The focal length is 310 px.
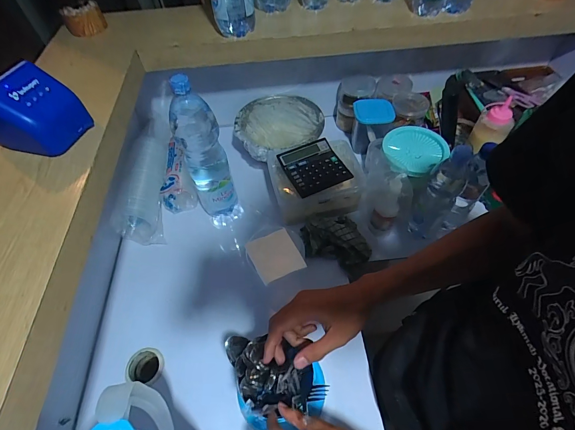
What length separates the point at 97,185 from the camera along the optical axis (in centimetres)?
45.1

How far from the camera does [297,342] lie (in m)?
0.400

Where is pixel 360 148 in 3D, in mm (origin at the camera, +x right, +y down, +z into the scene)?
(208, -189, 888)

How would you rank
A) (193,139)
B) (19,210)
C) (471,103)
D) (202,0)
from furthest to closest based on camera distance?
1. (471,103)
2. (202,0)
3. (193,139)
4. (19,210)

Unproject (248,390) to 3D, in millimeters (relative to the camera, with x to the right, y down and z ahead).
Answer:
(-53, 235, 415)

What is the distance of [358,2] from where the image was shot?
0.754m

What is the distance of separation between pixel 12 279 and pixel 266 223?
18.49 inches

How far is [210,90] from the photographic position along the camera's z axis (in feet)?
2.659

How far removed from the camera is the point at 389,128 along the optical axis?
0.825m

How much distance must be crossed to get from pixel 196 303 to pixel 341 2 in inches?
30.28

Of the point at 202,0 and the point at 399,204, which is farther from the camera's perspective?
the point at 202,0

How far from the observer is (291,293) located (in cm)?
64.9

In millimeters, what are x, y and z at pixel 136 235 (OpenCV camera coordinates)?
(-349, 49, 719)

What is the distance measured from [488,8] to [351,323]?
2.665ft

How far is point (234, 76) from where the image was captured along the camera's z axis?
75.4cm

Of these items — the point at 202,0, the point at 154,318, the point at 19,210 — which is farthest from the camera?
the point at 202,0

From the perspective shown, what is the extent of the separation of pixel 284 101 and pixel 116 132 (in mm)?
477

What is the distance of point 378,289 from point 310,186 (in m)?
0.318

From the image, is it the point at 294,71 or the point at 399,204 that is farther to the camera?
the point at 294,71

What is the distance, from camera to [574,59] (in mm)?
824

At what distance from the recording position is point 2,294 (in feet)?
1.114

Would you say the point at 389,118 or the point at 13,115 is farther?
the point at 389,118

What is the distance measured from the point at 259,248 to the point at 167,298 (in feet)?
0.824
